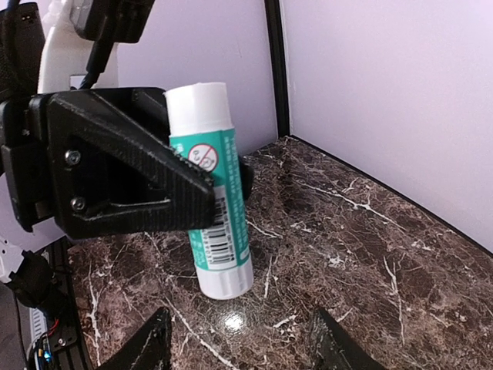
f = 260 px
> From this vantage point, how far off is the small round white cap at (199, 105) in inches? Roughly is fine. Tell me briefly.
Looks like 3 inches.
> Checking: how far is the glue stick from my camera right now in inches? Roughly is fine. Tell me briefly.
Close to 3 inches.
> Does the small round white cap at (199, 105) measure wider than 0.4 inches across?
yes
